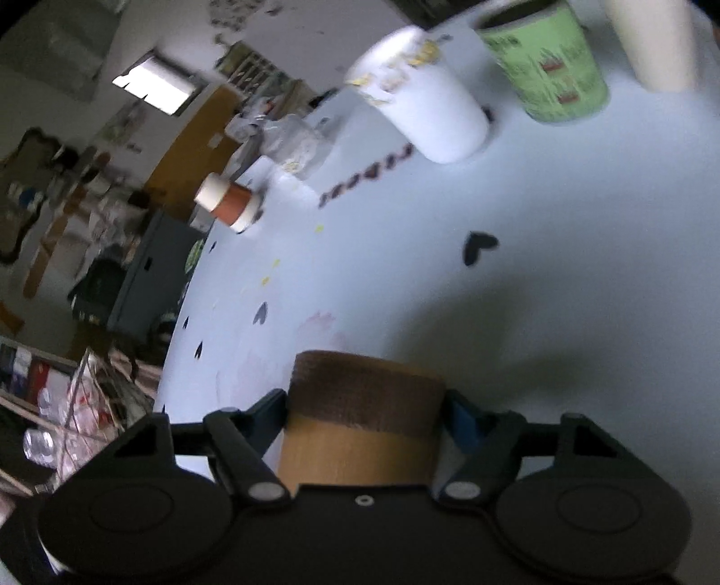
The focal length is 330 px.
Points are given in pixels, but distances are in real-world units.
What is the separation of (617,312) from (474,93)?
225 millimetres

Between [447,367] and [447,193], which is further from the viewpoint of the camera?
[447,193]

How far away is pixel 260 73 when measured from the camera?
212.3 centimetres

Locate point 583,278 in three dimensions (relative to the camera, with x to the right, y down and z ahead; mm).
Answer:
(97, -15, 128)

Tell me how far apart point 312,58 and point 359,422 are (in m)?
2.94

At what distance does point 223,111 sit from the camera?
2.31 meters

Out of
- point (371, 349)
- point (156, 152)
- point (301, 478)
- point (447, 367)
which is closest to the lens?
point (301, 478)

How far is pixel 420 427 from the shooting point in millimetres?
113

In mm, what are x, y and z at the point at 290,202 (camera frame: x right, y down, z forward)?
(-98, -140, 404)

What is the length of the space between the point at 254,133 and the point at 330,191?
2.35 meters

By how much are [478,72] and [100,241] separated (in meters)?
1.85

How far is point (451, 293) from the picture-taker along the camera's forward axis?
178 millimetres

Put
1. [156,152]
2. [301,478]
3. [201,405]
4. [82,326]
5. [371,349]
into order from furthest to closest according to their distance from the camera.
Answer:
[156,152]
[82,326]
[201,405]
[371,349]
[301,478]

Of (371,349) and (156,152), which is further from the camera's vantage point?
(156,152)

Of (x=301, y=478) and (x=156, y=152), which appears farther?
(x=156, y=152)

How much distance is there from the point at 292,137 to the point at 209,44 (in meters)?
2.85

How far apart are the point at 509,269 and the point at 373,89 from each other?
5.34 inches

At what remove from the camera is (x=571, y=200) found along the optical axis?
0.472ft

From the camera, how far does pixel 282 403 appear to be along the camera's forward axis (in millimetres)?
126

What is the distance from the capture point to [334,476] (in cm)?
10.5

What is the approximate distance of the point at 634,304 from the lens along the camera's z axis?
10.6 centimetres

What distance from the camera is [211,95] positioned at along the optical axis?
223.5 centimetres

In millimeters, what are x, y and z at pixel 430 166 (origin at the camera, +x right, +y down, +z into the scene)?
(48, -111, 236)
